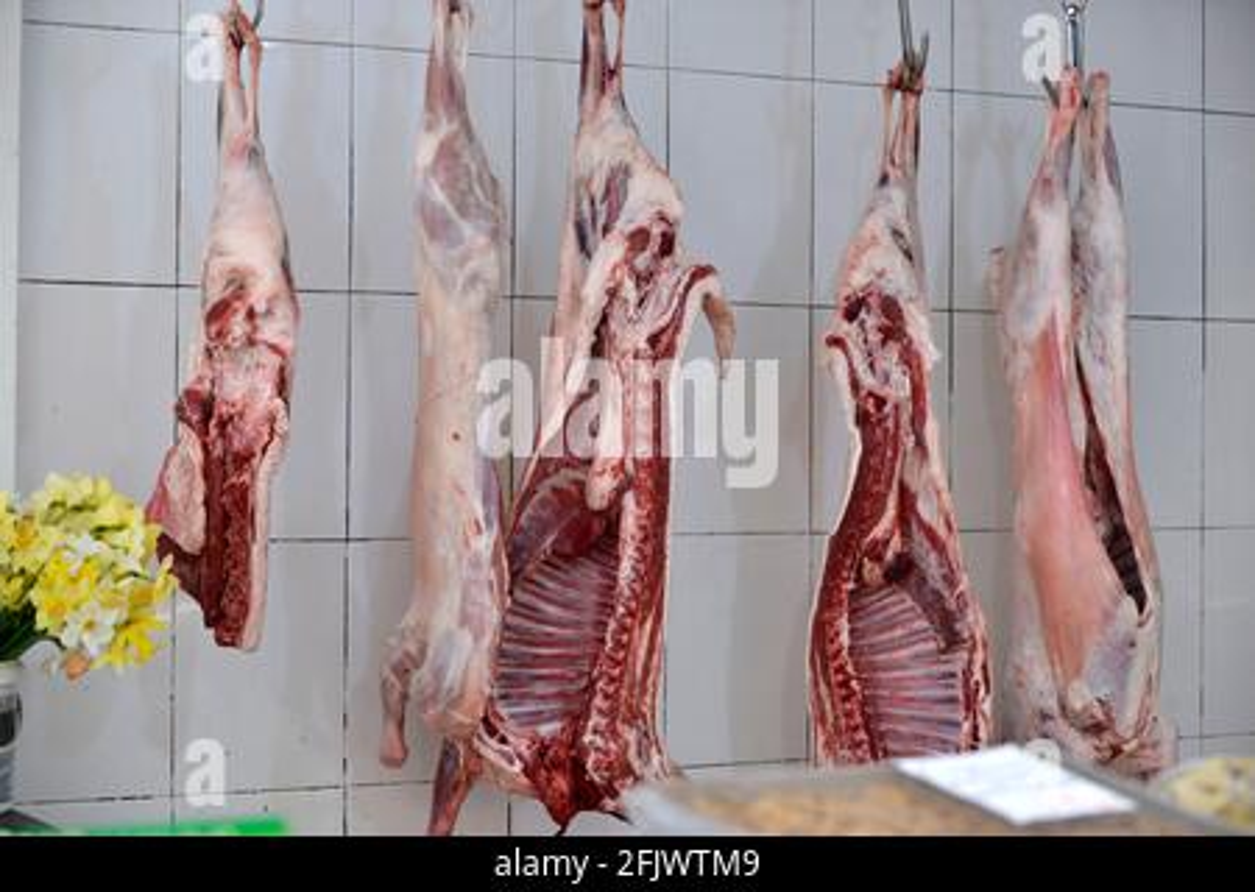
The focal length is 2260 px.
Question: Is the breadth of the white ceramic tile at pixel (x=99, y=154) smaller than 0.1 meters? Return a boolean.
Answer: false

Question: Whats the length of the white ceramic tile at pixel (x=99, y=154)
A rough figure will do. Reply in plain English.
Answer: 0.4 meters or so.

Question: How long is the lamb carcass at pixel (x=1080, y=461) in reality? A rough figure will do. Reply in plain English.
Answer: It's 1.0 meters long.

